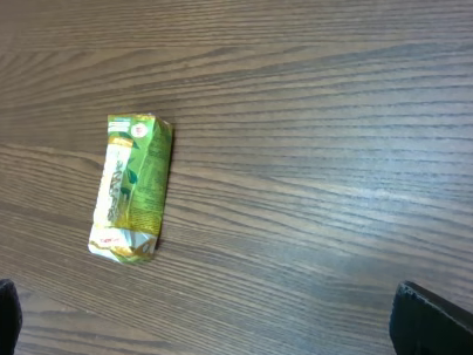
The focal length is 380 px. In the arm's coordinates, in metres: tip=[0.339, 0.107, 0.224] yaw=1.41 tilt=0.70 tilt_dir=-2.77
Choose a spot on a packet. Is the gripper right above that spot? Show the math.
Packet: pixel (129, 210)
Going straight down, the gripper lands at: (318, 249)
Error right in the image: about -0.159 m
Error up in the image: about 0.031 m
Image right, in the arm's axes = (cos(yaw), sin(yaw)) = (cos(1.41), sin(1.41)) = (0.160, 0.987)
Image up, in the arm's axes = (-sin(yaw), cos(yaw)) = (-0.987, 0.160)
Move = error right * image right + error up * image up = -0.159 * (0.160, 0.987) + 0.031 * (-0.987, 0.160) = (-0.056, -0.152) m
New position = tip + move = (0.339, 0.107) + (-0.056, -0.152) = (0.283, -0.045) m
Length of the move = sqrt((-0.056)^2 + (-0.152)^2) = 0.162 m
Lined up (within 0.02 m)? 0.162 >= 0.02, so no
